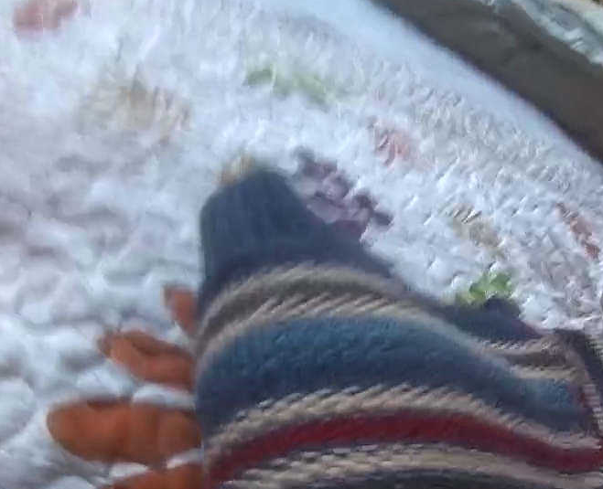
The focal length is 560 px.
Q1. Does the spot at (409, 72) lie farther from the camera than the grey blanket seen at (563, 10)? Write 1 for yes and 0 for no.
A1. 0

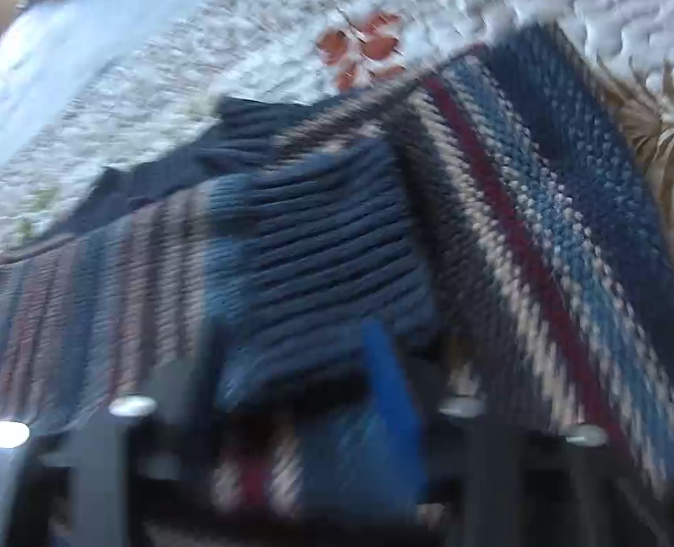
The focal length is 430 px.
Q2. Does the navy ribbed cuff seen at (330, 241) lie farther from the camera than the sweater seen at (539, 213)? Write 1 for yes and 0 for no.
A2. 1

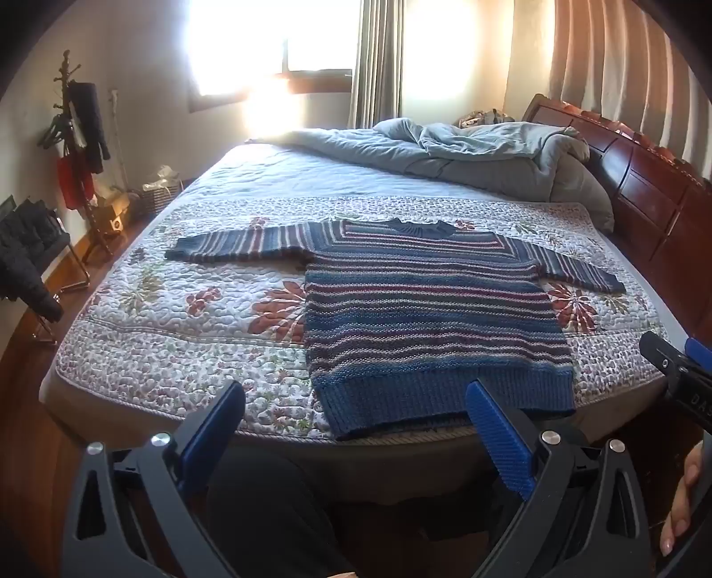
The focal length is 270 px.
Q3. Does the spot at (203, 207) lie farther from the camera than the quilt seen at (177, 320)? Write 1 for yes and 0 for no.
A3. 1

